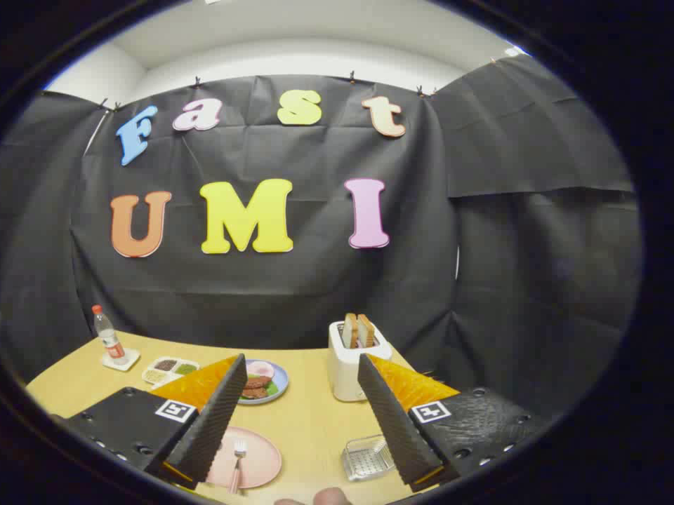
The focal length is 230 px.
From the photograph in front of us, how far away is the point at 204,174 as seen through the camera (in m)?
0.716

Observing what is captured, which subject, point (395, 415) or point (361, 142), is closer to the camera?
point (395, 415)

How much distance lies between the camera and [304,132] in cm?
80.6

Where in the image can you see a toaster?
(354, 361)

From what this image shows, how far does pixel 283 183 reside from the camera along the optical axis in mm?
791

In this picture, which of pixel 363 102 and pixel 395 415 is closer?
pixel 395 415

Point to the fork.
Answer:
(239, 454)

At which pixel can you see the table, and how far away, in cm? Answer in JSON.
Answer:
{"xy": [312, 413], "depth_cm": 37.7}

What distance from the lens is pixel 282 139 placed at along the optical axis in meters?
0.787

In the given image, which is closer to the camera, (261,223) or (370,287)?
(261,223)

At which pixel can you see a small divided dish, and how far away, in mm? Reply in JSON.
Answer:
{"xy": [172, 367], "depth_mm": 422}

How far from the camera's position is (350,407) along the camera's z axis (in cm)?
40.5

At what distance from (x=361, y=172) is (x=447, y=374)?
1106 millimetres

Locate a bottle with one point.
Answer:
(107, 337)

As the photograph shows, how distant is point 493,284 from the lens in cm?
69.7

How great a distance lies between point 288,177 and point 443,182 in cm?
65.1

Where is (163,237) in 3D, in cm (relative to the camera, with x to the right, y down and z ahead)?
(-65.3, -7.2, 67.6)

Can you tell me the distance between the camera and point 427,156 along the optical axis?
882 millimetres

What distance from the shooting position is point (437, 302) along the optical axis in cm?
89.1

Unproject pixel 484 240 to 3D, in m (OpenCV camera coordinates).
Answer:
(0.579, -0.055, 0.746)

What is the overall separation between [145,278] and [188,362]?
445 mm

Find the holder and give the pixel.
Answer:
[366, 457]

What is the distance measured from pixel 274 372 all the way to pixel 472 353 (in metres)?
0.782
